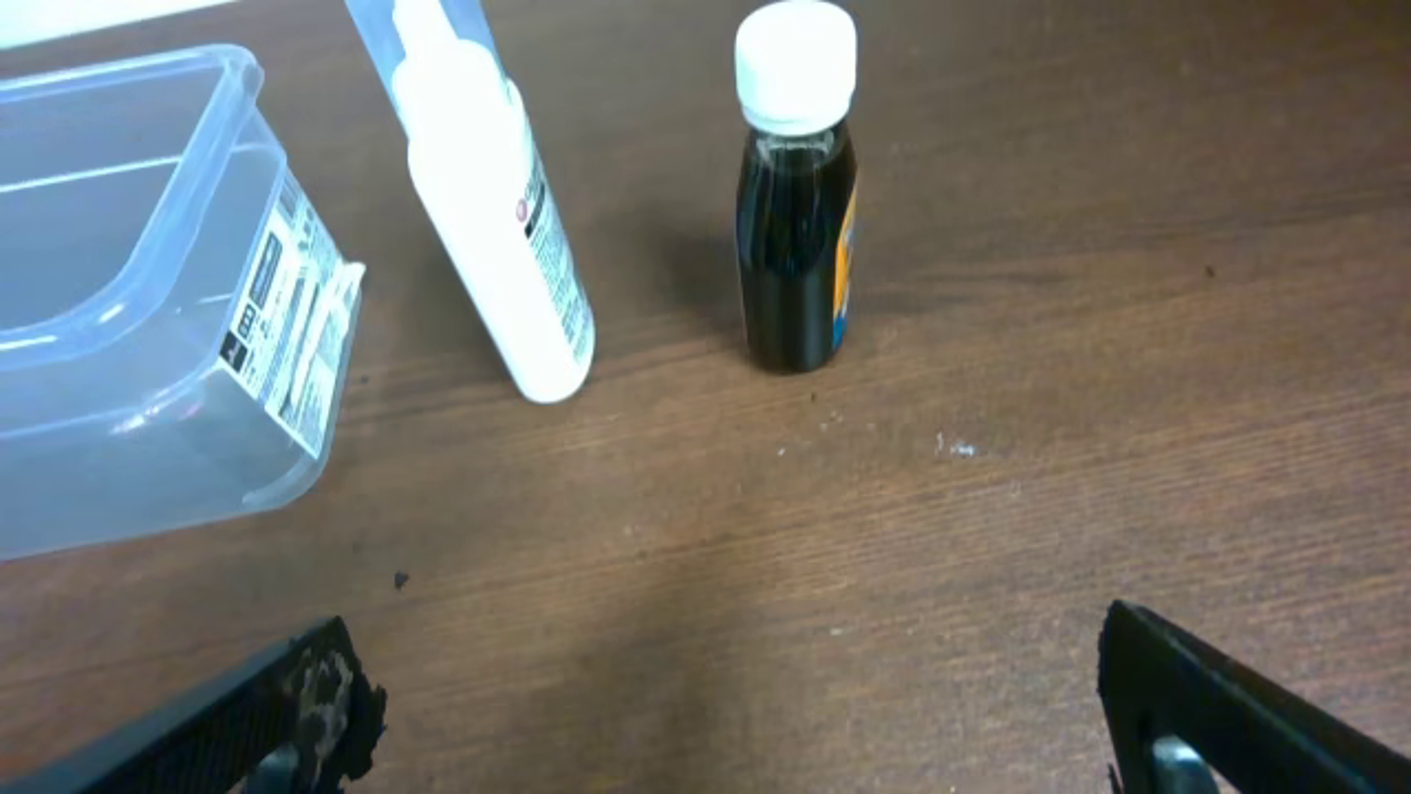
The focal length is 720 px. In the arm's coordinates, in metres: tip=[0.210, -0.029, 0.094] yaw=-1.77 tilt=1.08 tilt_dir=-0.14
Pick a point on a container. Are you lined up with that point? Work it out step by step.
Container: pixel (179, 283)
Spot straight below the gripper: (746, 784)
Gap right in the picture ≈ -0.146 m
Gap up in the picture ≈ 0.111 m
Picture right, in the arm's axes = (cos(yaw), sin(yaw)) = (cos(-1.77), sin(-1.77)) = (-0.198, -0.980)
Picture up, in the arm's axes = (-sin(yaw), cos(yaw)) = (0.980, -0.198)
Move = gap right · picture right + gap up · picture up = -0.146 · (-0.198, -0.980) + 0.111 · (0.980, -0.198) = (0.138, 0.121) m
New position = tip + move = (0.210, -0.029) + (0.138, 0.121) = (0.348, 0.092) m
Length of the move = √(0.138² + 0.121²) = 0.184 m
Lined up (within 0.02 m)? 0.184 ≥ 0.02, so no
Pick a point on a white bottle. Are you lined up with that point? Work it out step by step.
White bottle: pixel (472, 157)
Spot straight below the gripper: (746, 784)
Gap right in the picture ≈ -0.059 m
Gap up in the picture ≈ 0.129 m
Picture right, in the arm's axes = (cos(yaw), sin(yaw)) = (cos(-1.77), sin(-1.77)) = (-0.198, -0.980)
Picture up, in the arm's axes = (-sin(yaw), cos(yaw)) = (0.980, -0.198)
Move = gap right · picture right + gap up · picture up = -0.059 · (-0.198, -0.980) + 0.129 · (0.980, -0.198) = (0.138, 0.032) m
New position = tip + move = (0.210, -0.029) + (0.138, 0.032) = (0.348, 0.003) m
Length of the move = √(0.138² + 0.032²) = 0.142 m
Lined up (within 0.02 m)? 0.142 ≥ 0.02, so no
